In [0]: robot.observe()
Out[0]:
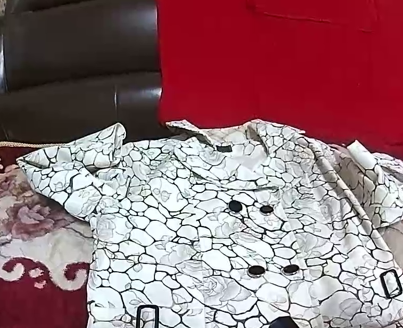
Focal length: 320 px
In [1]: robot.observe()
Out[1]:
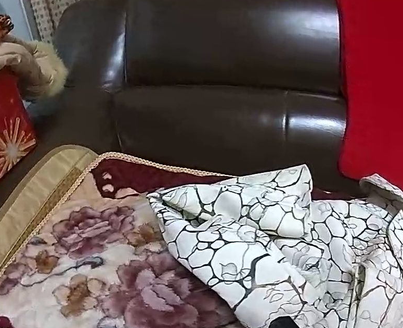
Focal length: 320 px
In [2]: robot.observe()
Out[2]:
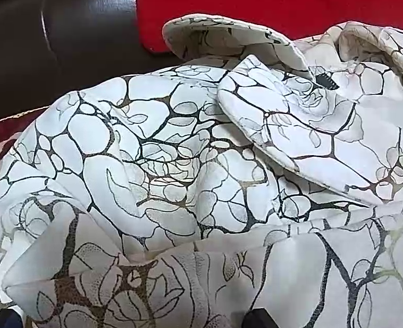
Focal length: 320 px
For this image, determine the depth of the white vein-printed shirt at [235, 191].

Around 0.138 meters.

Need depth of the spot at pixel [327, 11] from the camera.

Around 0.344 meters.

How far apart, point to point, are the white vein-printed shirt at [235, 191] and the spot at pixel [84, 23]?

Around 0.286 meters.

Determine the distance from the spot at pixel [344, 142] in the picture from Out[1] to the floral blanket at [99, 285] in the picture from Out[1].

Around 0.445 meters.

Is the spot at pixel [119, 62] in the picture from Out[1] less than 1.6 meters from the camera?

Yes.

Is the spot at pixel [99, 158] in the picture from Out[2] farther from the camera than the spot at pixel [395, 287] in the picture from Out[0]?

No.

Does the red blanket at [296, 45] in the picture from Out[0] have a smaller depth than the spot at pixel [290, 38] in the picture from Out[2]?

No.

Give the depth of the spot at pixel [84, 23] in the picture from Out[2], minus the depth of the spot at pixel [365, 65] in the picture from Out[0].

-0.439 meters.

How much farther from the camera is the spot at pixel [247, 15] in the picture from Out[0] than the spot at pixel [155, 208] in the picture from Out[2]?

0.619 meters.

